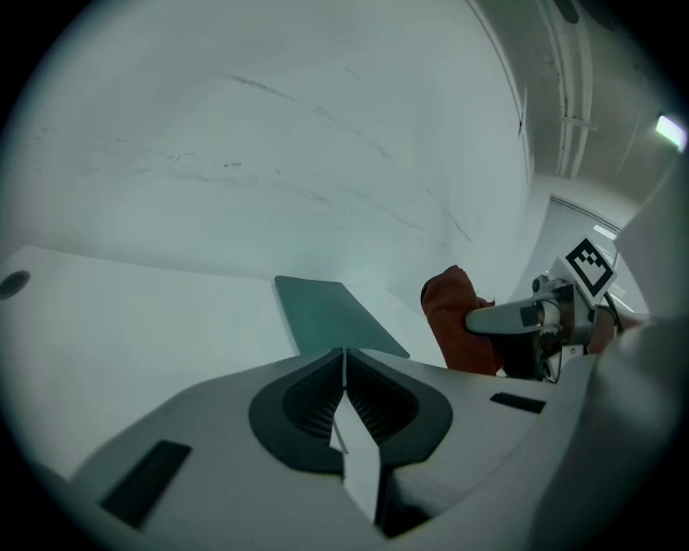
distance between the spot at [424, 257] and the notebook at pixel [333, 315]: 430 mm
